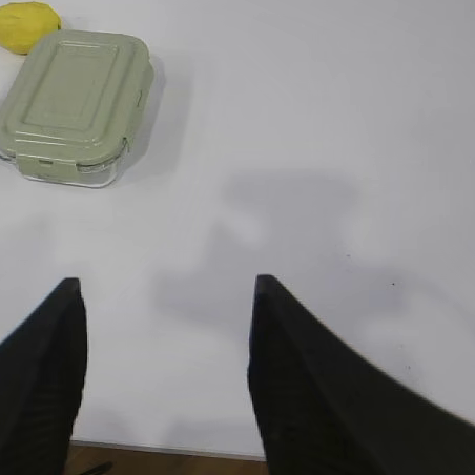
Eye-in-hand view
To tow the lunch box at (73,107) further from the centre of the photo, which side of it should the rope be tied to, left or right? left
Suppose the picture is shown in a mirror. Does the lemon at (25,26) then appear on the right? yes
